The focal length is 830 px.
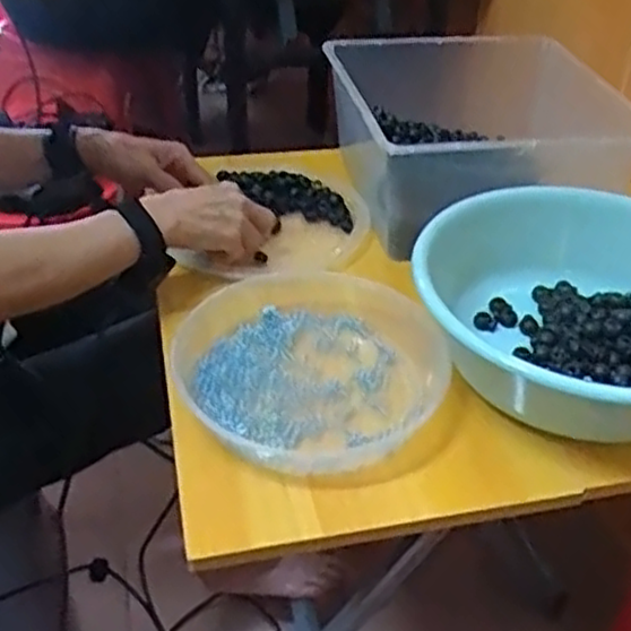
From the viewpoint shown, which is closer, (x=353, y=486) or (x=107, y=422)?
(x=353, y=486)

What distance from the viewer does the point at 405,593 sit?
1095mm

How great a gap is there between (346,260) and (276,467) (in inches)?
11.46

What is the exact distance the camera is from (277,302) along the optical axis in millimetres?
770

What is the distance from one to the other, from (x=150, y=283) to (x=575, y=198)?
380 mm

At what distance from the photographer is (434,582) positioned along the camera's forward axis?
1.090 m

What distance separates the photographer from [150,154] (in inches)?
29.75

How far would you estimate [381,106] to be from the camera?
2.959 feet

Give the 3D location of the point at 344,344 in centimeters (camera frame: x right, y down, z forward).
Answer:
(2.5, 2.5, 72.7)

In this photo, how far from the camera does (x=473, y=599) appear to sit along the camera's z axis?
3.527 ft

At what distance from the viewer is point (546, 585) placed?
1046mm

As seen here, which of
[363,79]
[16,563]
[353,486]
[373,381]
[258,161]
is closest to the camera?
[353,486]

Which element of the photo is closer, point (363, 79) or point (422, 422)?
point (422, 422)

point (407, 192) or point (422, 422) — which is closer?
point (422, 422)

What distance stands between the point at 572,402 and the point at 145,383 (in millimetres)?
399

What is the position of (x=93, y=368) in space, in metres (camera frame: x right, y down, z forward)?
(-0.206, 0.049, 0.778)

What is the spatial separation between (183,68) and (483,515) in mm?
1047

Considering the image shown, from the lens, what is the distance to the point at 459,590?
3.548ft

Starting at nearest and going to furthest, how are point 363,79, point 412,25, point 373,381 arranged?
point 373,381 < point 363,79 < point 412,25

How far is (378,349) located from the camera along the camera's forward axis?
0.723 meters

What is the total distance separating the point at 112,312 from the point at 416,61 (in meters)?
0.435

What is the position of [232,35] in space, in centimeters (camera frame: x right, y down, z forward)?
(-11.4, -38.3, 112.7)

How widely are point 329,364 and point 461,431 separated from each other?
0.412 feet
